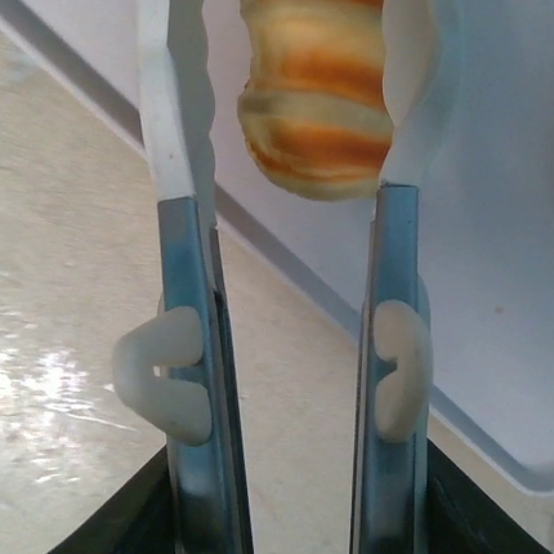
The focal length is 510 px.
Which side edge of the image is the tray near (x=545, y=370) not close to, left or right? Answer: left
Which side of the image is free of the tray near (x=545, y=370), left or right? Answer: left
